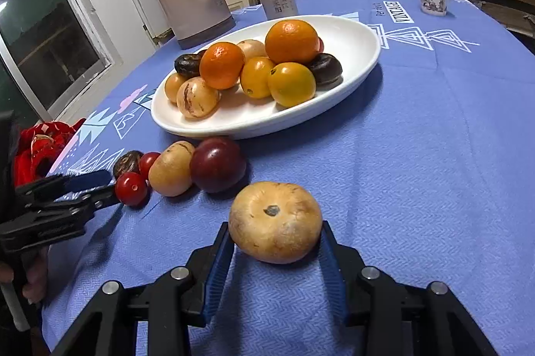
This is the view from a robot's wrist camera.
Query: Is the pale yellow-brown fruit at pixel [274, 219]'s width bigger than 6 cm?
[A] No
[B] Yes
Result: A
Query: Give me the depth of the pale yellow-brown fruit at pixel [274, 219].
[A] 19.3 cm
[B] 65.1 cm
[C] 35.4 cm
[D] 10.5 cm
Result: D
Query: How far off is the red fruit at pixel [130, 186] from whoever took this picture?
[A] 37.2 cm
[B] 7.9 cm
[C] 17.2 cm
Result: C
